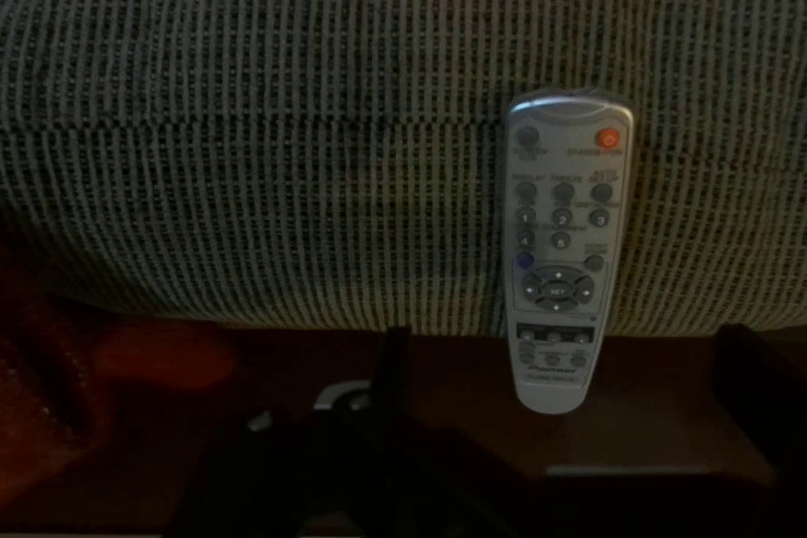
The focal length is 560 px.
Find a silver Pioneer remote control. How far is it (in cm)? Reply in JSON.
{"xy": [570, 127], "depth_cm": 19.4}
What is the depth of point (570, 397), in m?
0.278
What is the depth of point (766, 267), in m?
0.242
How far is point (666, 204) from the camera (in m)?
0.224
